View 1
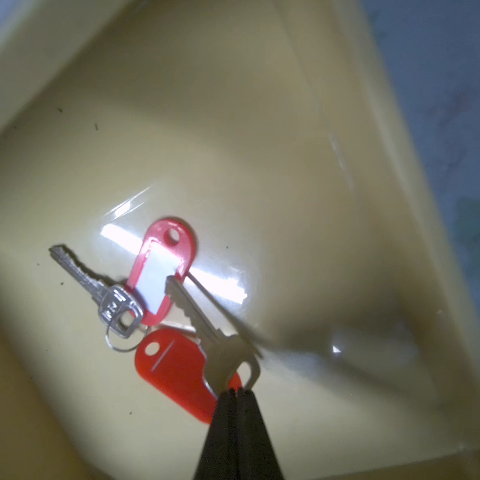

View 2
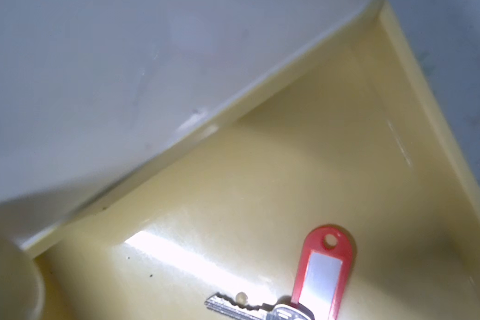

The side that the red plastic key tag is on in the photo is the right.
